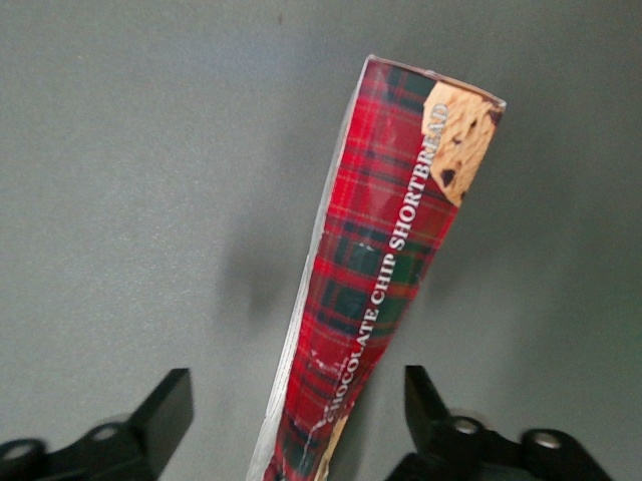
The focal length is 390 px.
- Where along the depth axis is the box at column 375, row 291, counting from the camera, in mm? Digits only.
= 130
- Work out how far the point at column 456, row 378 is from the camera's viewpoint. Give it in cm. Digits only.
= 21.2
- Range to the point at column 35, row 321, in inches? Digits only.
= 7.5
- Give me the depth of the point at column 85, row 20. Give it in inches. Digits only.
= 6.5
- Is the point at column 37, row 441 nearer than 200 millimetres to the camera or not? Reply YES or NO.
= YES
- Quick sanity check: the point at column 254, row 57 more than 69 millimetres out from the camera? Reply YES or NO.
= YES
